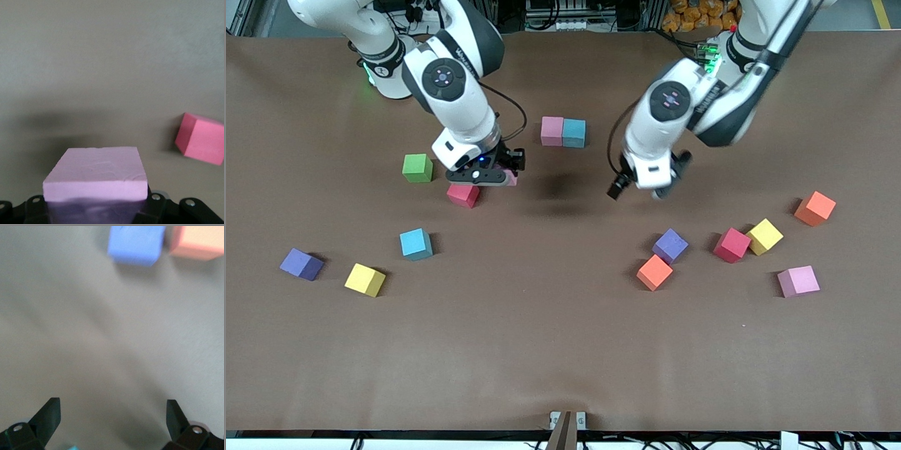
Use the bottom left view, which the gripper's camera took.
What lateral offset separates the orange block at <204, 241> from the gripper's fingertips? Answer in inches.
3.9 inches to the right
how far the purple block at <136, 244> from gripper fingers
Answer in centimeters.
17.8 centimeters
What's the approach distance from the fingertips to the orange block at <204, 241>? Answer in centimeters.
5.4 centimeters
